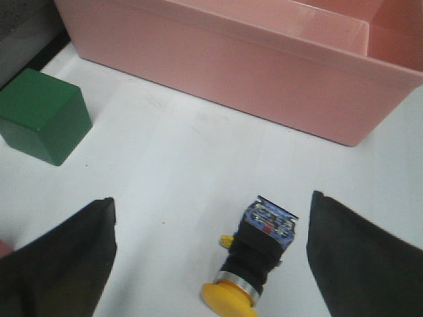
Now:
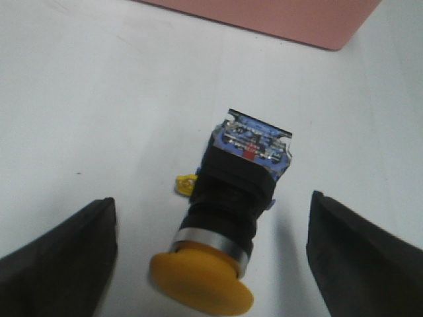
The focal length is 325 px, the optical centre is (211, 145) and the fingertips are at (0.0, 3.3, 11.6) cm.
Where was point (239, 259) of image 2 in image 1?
[253, 296]
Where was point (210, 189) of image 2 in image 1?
[240, 248]
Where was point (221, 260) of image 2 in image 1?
[243, 294]
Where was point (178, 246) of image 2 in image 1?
[218, 280]
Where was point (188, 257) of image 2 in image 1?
[223, 288]
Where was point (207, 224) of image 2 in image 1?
[236, 271]
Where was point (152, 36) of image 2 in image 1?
[214, 128]
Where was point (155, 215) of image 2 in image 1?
[206, 257]
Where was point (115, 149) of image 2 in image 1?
[185, 209]
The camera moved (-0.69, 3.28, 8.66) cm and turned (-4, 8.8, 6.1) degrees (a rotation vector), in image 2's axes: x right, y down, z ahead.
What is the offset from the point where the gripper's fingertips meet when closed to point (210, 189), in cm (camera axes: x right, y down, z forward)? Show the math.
Same point in image 1: (240, 248)
Lens distortion: small
With the camera's turn undone = (240, 248) rotated by (4, -8.8, -6.1) degrees = (199, 222)
Shift in y = 222 - 189 = 33 px
Pixels from centre = 222 - 145 = 77 px
Depth = (focal length * move down - pixels from centre * move ahead) / shift = (325 * 3.28 - 77 * 8.66) / 33 = (1066 - 666.82) / 33 = 399.18 / 33 = 12.1 cm
Right of the camera = (x - centre x) * depth / focal length = (210 - 211) * 12.1 / 325 = 0.0 cm
Down from the camera = (y - centre y) * depth / focal length = (189 - 145) * 12.1 / 325 = 1.6 cm
Offset = (right, down, depth) - fingertips = (0.0, 1.6, 12.1) - (0.0, 3.3, 11.6) = (0.0, -1.7, 0.5) cm
Between the fingers? maybe
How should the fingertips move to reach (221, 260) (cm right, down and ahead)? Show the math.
Same point in image 1: (243, 294)
Lens distortion: small, but the shift is too small to rely on once the turn is undone
Estimated depth ~ 9.8 cm
Right of the camera = (x - centre x) * depth / focal length = (221 - 211) * 9.8 / 325 = 0.3 cm
Down from the camera = (y - centre y) * depth / focal length = (260 - 145) * 9.8 / 325 = 3.5 cm
Offset = (right, down, depth) - fingertips = (0.3, 3.5, 9.8) - (0.0, 3.3, 11.6) = (0.3, 0.2, -1.8) cm
Between the fingers? yes
